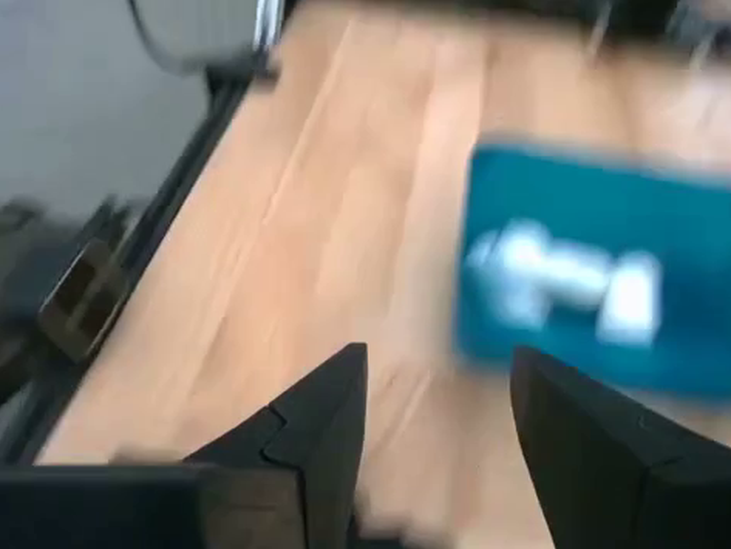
Question: How far is the spot at pixel [51, 412] from me, looking through this camera (inches)? A rough figure will do. Number only.
Answer: 11

Question: delta depth the spot at pixel [340, 169] vs the spot at pixel [56, 419] (inches)? A rough figure will do. Number only.
Answer: 4

Question: What depth does the camera see the spot at pixel [425, 361] at (inches)? A rough figure will do. Number only.
Answer: 11

Question: Depth reading at the spot at pixel [339, 61] (inches)? A rough figure will do. Number only.
Answer: 18

